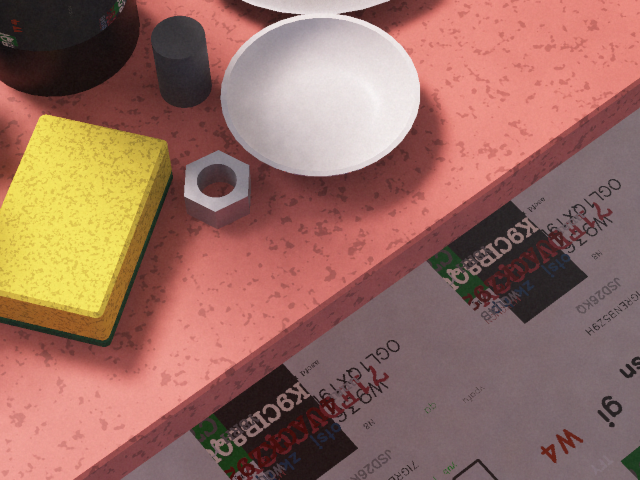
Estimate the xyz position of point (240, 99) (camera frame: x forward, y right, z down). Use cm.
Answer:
(93.0, -4.1, -7.3)

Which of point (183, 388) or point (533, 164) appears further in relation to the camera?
point (533, 164)

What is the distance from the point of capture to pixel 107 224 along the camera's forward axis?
34.25 inches

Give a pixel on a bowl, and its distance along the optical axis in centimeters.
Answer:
[320, 94], 94.2 centimeters

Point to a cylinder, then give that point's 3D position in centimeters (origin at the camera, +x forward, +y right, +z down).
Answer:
[181,61], at (91.0, -7.0, -9.1)

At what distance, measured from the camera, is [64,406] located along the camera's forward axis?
856mm

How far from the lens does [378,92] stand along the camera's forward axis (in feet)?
3.082

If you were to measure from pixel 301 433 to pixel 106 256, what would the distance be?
2.441 ft

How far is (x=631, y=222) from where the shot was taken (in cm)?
168.5

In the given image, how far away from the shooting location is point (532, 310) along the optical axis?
1.639 metres

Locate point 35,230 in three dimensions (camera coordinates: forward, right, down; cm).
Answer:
(86.9, -13.8, -0.5)

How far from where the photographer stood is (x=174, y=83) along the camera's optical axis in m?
0.927

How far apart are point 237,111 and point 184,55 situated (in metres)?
0.041

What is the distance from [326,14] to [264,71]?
1.75 inches

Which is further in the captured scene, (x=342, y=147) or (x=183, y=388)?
(x=342, y=147)

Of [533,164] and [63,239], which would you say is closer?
[63,239]

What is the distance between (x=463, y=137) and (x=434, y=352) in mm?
707

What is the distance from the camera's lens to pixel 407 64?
927 millimetres

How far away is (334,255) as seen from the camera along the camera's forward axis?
2.939 feet
